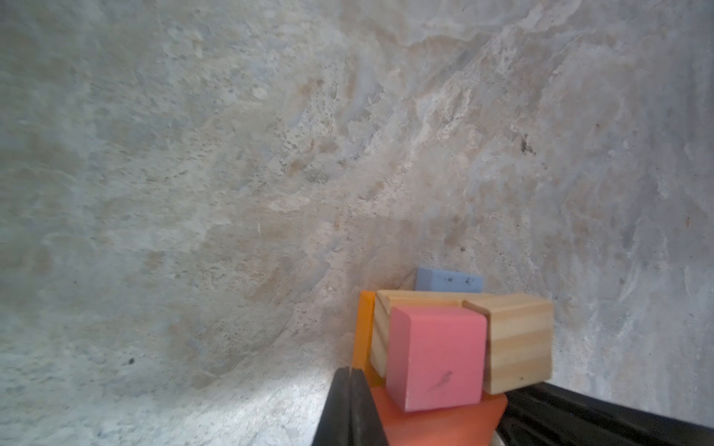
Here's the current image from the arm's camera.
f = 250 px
Depth estimate for the spot at (x=347, y=209), please. Use centimeters. A rough figure will do.
Answer: 12 cm.
What is the Euclidean distance between the pink block at (x=437, y=355) and the tan block at (x=517, y=339), in centimeters? A rough figure will do.
Answer: 3 cm.
Check: the spot at (x=132, y=238) nearer than 6 cm to camera? True or false?
Answer: False.
In terms of distance from the camera, by what margin does the spot at (x=566, y=33) exceed the pink block at (x=437, y=355), in centimeters? A rough figure will do.
Answer: 7 cm.
Let me know the depth of the tan block at (x=517, y=339). Use centimeters. A rough figure will do.
Answer: 9 cm.
Can you see whether the spot at (x=169, y=300) or the spot at (x=561, y=327) is farther from the camera?
Answer: The spot at (x=561, y=327).
